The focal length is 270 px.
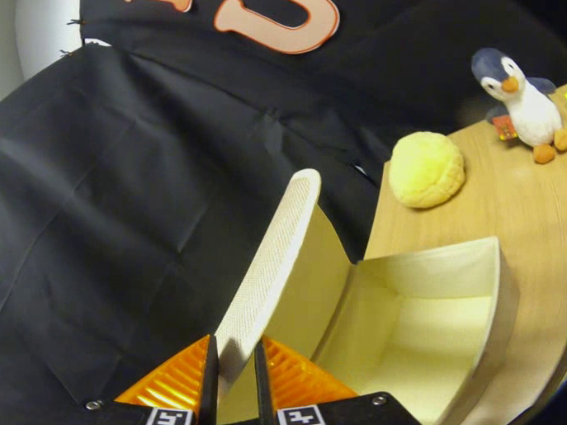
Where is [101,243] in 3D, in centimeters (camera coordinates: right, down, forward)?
(-44.9, 8.6, 56.2)

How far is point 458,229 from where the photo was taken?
0.42 metres

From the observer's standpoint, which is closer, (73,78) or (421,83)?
(421,83)

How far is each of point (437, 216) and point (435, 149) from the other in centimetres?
15.3

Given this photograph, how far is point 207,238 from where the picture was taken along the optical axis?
0.72m

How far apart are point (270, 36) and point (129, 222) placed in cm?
70.4

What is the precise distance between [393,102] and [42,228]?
1.04m

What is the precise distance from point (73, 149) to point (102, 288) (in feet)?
1.58

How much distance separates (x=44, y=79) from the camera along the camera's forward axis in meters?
0.59

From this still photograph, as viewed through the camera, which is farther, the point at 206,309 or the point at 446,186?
the point at 206,309

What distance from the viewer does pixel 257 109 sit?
34.81 inches

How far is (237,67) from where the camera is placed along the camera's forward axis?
0.77 m

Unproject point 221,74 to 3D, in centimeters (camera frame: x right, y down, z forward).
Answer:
(-19.0, -55.1, 80.7)

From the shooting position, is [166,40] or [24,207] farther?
[166,40]

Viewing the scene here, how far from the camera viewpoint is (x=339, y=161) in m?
0.95

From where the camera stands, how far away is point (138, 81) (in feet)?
2.51

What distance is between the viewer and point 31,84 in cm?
56.2
